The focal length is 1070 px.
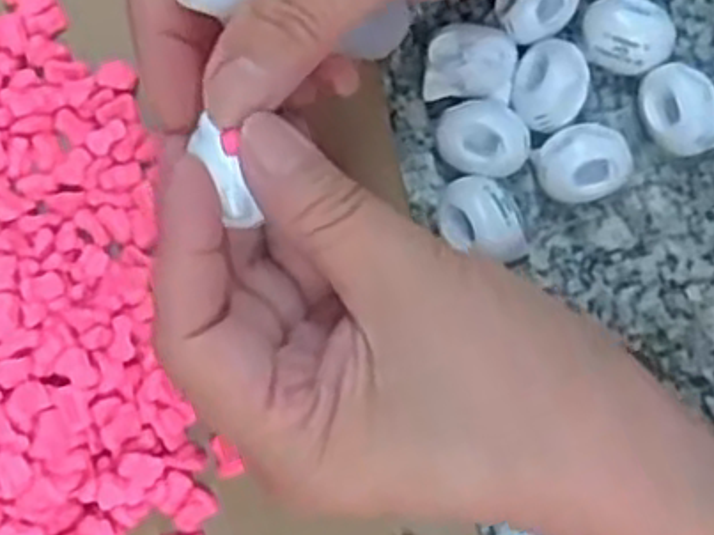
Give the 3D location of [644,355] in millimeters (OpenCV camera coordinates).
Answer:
(80, 24, 299)

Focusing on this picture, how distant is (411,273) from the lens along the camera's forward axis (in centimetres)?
21.8

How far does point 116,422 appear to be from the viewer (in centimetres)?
27.6

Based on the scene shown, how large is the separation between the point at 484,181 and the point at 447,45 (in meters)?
0.040

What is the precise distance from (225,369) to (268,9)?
0.077 meters

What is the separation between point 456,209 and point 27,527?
0.450ft

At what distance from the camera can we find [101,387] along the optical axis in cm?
27.6

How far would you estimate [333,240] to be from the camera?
0.735 feet

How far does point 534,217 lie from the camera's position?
30.6 cm

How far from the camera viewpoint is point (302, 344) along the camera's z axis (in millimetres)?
245

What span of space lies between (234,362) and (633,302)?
129 mm

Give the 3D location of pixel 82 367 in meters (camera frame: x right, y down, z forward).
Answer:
(-0.070, 0.025, 0.277)

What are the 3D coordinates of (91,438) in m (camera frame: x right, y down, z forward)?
(-0.067, 0.043, 0.275)

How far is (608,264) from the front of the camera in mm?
303

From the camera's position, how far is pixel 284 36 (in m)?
0.230

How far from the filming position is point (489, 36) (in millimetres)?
296
